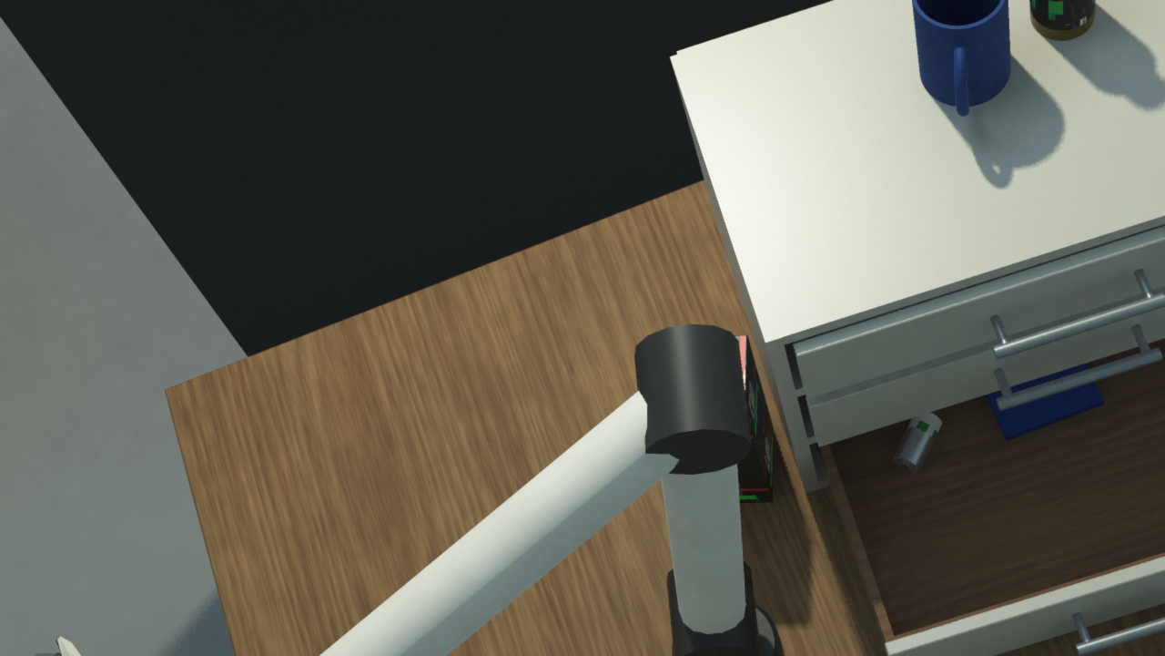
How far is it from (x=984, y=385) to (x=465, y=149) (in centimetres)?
88.1

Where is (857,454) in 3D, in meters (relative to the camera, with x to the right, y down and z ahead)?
(0.246, 0.113, 2.030)

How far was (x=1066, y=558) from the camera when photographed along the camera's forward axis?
195.0 centimetres

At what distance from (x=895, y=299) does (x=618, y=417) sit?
1.143ft

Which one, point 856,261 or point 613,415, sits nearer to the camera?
point 613,415

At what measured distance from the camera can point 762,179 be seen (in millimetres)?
1838

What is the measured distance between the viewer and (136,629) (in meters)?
3.12

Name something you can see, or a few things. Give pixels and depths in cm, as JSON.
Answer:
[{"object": "mug", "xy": [963, 51], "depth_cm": 174.3}]

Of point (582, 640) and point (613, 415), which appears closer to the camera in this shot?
point (613, 415)

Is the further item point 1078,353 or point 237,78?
point 237,78

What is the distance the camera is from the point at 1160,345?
2.02 metres

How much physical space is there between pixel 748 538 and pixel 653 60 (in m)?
0.74

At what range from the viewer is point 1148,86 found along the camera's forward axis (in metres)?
1.81

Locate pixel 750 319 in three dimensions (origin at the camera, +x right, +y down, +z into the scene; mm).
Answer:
(149, -8, 2022)

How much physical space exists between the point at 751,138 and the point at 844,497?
1.063ft

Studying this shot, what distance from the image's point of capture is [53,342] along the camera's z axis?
132.22 inches

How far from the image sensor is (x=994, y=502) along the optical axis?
78.16 inches

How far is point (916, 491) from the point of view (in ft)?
6.57
